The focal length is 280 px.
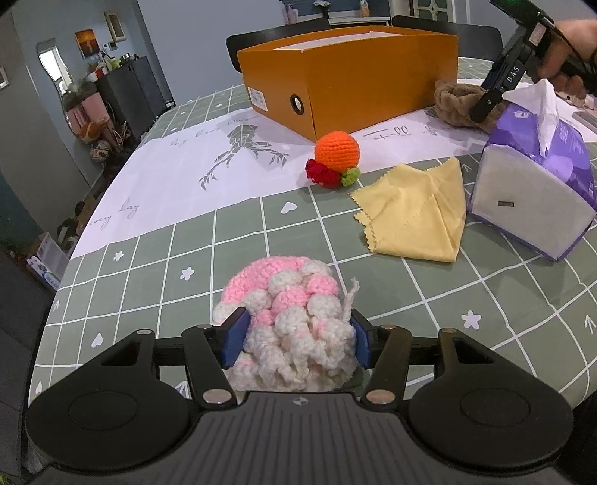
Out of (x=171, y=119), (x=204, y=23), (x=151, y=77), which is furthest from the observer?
(x=151, y=77)

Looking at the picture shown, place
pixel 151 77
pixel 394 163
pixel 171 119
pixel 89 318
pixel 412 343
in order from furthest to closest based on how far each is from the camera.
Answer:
1. pixel 151 77
2. pixel 171 119
3. pixel 394 163
4. pixel 89 318
5. pixel 412 343

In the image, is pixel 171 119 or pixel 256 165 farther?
pixel 171 119

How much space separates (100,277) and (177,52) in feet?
6.42

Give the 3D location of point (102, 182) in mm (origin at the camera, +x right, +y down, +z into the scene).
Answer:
(-1823, -602, 2052)

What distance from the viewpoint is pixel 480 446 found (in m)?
0.04

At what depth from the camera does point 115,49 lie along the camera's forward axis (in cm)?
230.8

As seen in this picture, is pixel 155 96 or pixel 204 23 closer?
pixel 204 23

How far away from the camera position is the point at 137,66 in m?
2.44

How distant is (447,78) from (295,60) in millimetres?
264

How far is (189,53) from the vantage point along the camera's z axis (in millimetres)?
1474

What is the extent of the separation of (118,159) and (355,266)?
273.5 centimetres

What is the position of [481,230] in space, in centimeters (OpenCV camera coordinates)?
(14.5, -1.4, 18.8)

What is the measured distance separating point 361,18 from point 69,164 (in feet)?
8.79

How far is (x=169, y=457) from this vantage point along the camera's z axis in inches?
1.50

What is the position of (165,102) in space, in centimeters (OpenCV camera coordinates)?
(-187.7, -203.5, 316.7)

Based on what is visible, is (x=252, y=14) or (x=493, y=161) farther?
(x=252, y=14)

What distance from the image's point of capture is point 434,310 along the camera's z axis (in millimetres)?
156

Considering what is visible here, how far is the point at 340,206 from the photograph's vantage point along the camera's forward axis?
0.23 metres

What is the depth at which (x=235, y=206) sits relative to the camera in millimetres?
262

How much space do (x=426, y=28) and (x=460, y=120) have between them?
0.67 m

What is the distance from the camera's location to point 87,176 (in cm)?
200.5

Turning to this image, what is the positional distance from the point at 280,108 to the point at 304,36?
195mm
